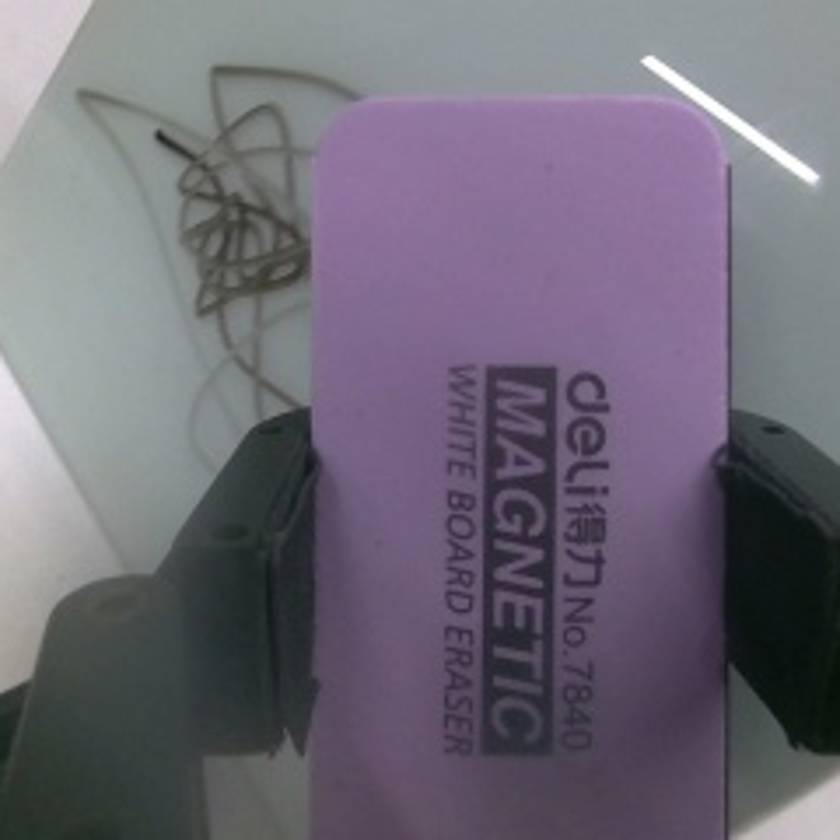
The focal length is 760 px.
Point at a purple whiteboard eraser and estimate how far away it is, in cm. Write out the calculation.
Position in the image: (519, 414)
Endpoints: (323, 469), (712, 469)
Size in the image = 712 - 323 = 389 px
True size ≈ 4.0 cm
Distance from the camera = focal length · true size / size in the image = 760 · 4.0 / 389 = 7.8 cm
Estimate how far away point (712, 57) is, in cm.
11.1
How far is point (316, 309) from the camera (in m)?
0.08
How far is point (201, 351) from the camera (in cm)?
16.0
